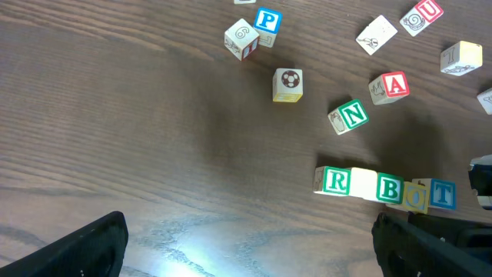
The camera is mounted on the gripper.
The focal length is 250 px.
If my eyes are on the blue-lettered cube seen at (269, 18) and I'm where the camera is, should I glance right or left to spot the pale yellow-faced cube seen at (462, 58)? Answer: Right.
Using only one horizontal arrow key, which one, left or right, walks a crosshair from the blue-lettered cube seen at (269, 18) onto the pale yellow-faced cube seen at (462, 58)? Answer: Right.
